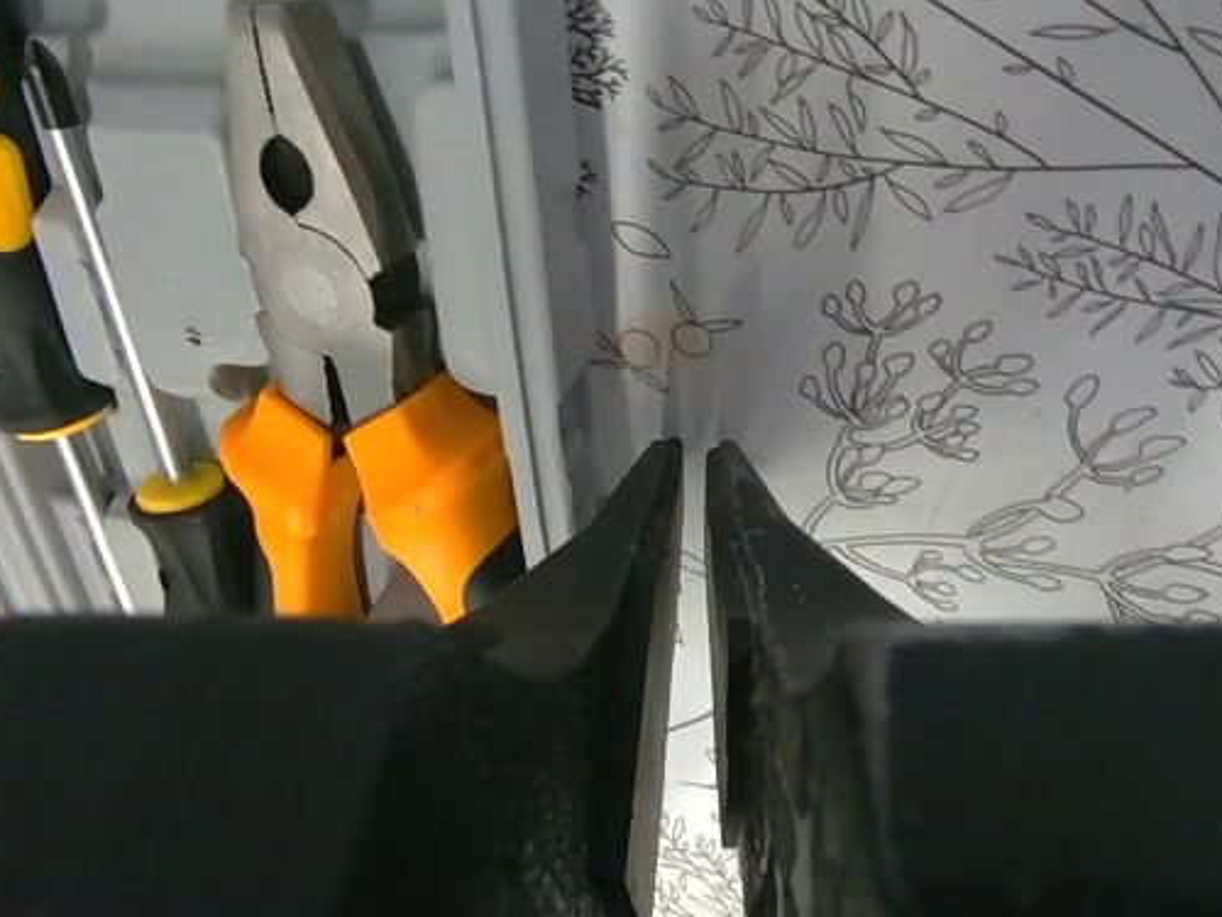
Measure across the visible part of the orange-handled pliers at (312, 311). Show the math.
True size ≈ 7.4 cm
Edges: (227, 80), (408, 571)
Size in pixels = √((408 - 227)² + (571 - 80)²) = 523 px
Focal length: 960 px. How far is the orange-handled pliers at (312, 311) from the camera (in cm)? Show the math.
Depth = focal length × true size / size in pixels = 960 × 7.4 / 523 = 13.6 cm
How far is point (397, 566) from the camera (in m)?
0.172
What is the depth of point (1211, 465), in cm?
12.8
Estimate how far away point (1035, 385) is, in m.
0.131
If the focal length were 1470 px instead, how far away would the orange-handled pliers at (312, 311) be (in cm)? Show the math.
Depth = focal length × true size / size in pixels = 1470 × 7.4 / 523 = 20.8 cm
